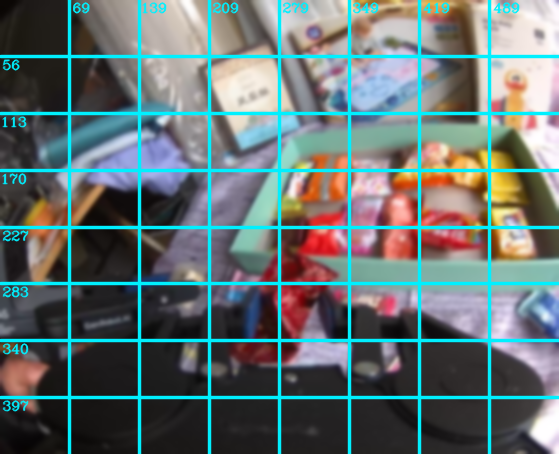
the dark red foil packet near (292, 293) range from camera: 13.3 centimetres
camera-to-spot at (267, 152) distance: 50.5 centimetres
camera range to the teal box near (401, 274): 22.4 centimetres
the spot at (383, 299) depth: 24.3 centimetres
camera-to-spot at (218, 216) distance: 41.8 centimetres
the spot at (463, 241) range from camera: 21.7 centimetres
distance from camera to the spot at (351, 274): 25.0 centimetres
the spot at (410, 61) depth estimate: 34.9 centimetres
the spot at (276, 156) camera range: 50.4 centimetres
